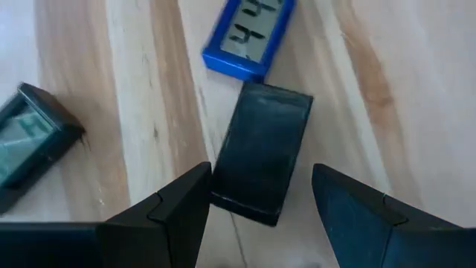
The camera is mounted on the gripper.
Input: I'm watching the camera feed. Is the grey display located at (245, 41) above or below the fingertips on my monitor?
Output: above
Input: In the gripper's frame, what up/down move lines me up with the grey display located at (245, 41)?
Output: 0.059 m up
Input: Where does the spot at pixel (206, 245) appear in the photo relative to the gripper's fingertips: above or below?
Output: below
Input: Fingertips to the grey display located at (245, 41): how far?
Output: 0.070 m
